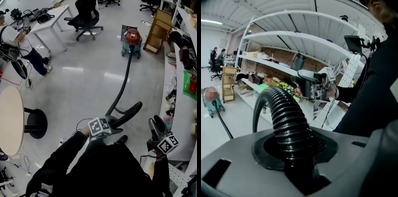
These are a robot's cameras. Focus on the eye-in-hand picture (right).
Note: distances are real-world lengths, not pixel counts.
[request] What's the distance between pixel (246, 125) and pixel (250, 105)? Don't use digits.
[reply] Forty centimetres
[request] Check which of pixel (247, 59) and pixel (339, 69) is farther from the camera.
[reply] Pixel (247, 59)
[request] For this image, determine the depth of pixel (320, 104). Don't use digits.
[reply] One hundred eighteen centimetres
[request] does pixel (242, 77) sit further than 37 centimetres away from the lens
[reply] Yes
